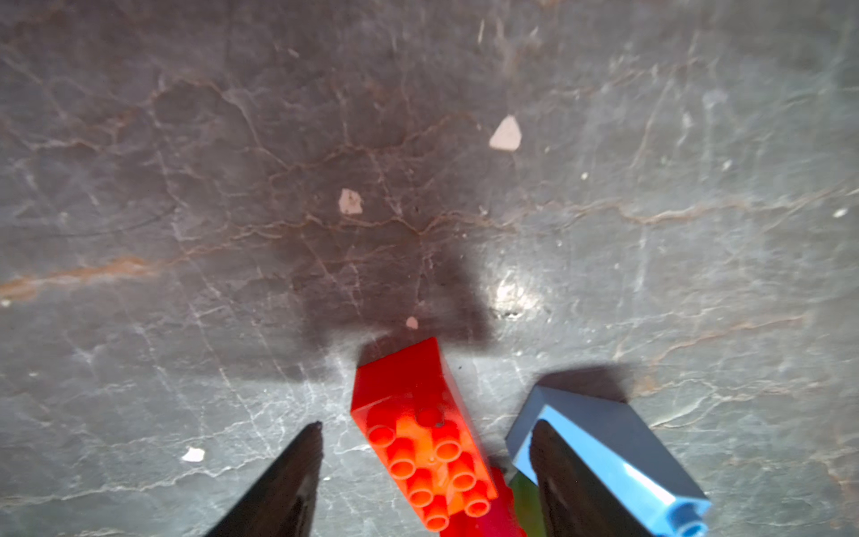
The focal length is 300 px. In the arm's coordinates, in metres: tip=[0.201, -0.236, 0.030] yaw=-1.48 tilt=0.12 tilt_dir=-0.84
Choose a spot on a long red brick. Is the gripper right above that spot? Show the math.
Long red brick: pixel (404, 395)
Where the gripper would land: (422, 427)
Gap right in the image: about -0.006 m
Gap up in the image: about 0.013 m
Image right, in the arm's axes = (cos(yaw), sin(yaw)) = (cos(-1.48), sin(-1.48)) = (0.091, -0.996)
Image up, in the arm's axes = (-sin(yaw), cos(yaw)) = (0.996, 0.091)
Move = gap right * image right + gap up * image up = -0.006 * (0.091, -0.996) + 0.013 * (0.996, 0.091) = (0.012, 0.007) m
New position = tip + move = (0.201, -0.236) + (0.012, 0.007) = (0.213, -0.229) m
Length of the move = sqrt(0.012^2 + 0.007^2) = 0.014 m
Lined up (within 0.02 m)? 0.014 < 0.02, so yes
